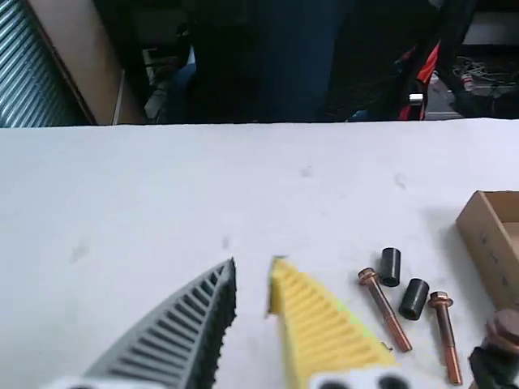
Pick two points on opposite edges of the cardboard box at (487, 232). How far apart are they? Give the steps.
True size ≈ 9.4 cm
Edges: (487, 192), (487, 291)
Size in pixels = 291 - 192 = 99 px
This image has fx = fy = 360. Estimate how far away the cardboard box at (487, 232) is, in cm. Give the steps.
Distance from the camera = focal length · true size / size in pixels = 360 · 9.4 / 99 = 34.2 cm
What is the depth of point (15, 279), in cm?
35.1
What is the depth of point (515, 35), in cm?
204.6
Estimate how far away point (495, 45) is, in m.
2.084
